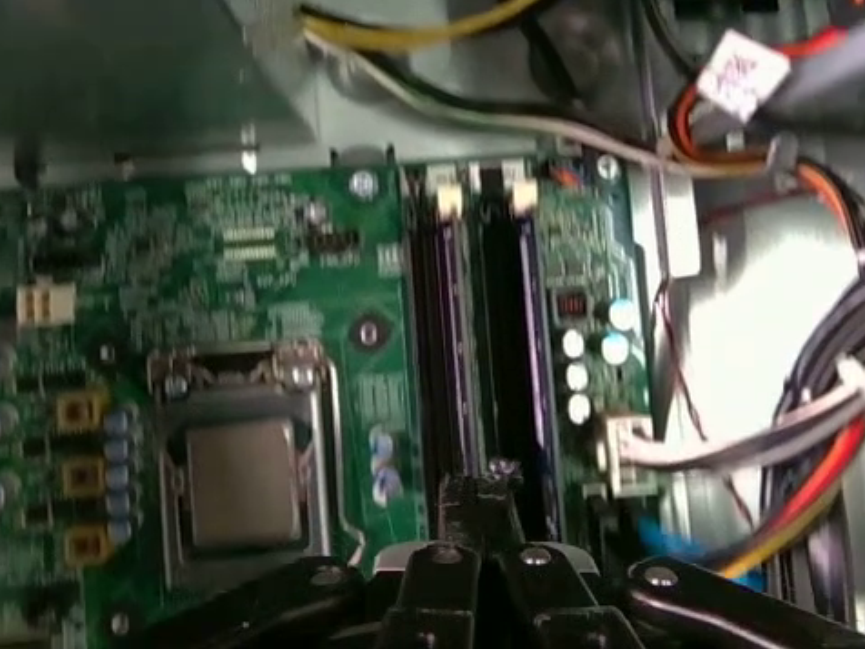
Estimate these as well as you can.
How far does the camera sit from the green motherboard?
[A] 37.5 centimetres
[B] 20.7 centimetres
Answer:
[B]
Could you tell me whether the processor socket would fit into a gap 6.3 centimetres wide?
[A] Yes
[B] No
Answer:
[A]
